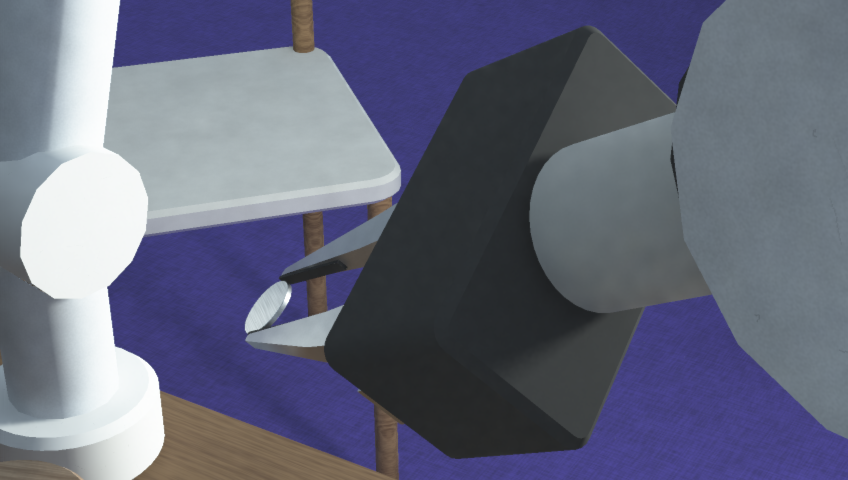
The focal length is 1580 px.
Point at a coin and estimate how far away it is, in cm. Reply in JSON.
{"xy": [268, 306], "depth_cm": 58.2}
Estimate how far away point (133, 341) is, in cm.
230.5
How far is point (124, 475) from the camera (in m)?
0.70
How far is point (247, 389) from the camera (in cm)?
219.4
